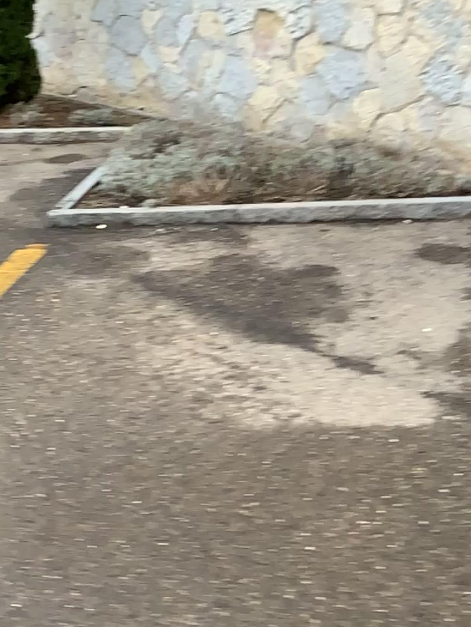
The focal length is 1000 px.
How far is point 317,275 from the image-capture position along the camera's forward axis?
431cm

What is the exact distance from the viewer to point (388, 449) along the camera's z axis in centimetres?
287

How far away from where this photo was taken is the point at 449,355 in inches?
135

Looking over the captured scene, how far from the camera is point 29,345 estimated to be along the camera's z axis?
3.77m

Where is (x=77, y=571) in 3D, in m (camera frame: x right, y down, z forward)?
(-0.37, 0.60, 2.43)

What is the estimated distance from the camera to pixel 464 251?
4429 millimetres

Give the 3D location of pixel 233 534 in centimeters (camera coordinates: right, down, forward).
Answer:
(0, 55, 253)

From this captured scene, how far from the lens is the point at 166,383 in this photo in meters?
3.39

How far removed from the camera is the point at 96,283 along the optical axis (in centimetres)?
436

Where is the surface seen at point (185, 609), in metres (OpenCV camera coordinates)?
(-0.11, 0.65, 2.27)

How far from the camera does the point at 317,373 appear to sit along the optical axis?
3.37 meters

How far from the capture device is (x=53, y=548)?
99.5 inches
